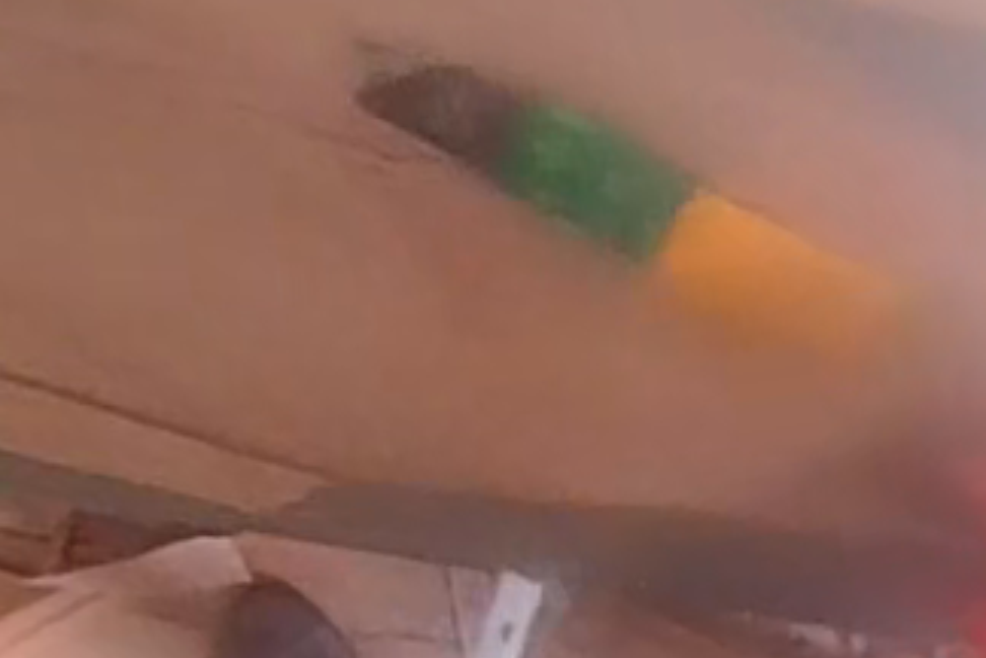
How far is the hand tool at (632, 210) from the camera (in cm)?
46.8
